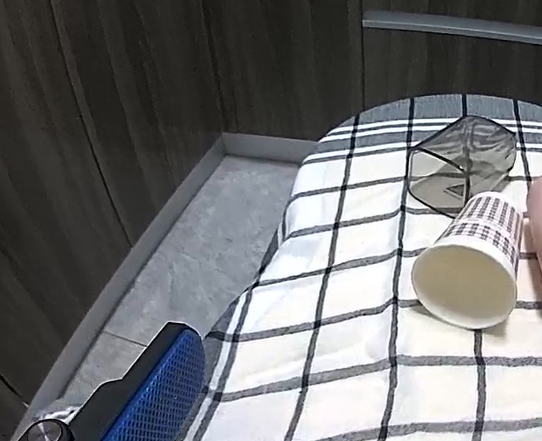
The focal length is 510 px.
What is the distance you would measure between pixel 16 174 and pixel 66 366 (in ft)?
1.229

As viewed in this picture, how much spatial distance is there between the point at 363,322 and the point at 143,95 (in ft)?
2.643

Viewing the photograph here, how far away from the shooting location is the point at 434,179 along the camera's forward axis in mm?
467

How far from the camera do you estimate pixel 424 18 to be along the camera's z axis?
3.094 feet

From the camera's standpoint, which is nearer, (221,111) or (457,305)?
(457,305)

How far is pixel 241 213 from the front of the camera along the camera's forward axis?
1248 mm

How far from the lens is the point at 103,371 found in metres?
0.955

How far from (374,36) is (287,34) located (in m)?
0.204

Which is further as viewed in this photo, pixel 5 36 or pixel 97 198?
pixel 97 198

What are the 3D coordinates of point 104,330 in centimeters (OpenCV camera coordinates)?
(-36.4, 23.1, 102.9)

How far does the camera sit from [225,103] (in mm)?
1294

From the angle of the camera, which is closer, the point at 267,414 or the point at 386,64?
the point at 267,414

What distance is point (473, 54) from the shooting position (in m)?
0.944

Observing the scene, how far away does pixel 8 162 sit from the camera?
717mm

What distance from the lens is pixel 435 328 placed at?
0.345 metres

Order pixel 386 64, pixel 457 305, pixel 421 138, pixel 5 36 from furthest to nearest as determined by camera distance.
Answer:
pixel 386 64 → pixel 5 36 → pixel 421 138 → pixel 457 305

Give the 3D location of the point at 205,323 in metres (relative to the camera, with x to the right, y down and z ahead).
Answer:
(-0.139, 0.207, 1.014)

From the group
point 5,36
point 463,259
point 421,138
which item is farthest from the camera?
point 5,36

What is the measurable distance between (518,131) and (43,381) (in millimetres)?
871

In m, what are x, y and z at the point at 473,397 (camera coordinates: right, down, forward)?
(0.125, 0.118, 0.297)

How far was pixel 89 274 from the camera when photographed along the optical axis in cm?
94.7

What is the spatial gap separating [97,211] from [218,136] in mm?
493

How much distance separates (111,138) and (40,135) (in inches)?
7.66
